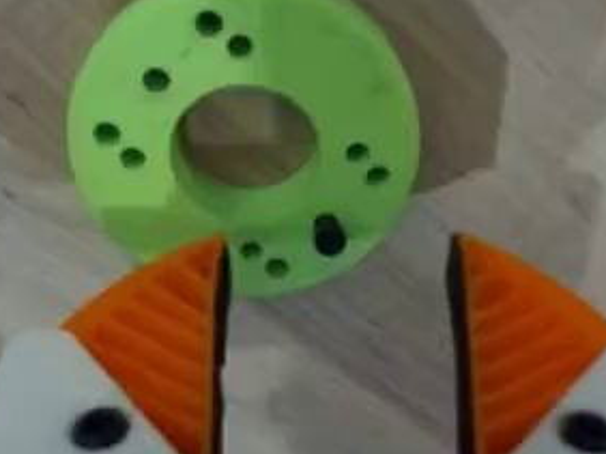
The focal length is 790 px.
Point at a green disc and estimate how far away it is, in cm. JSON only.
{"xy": [237, 26], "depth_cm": 18.1}
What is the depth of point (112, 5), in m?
0.197
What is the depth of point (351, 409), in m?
0.267
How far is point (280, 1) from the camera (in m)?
0.179
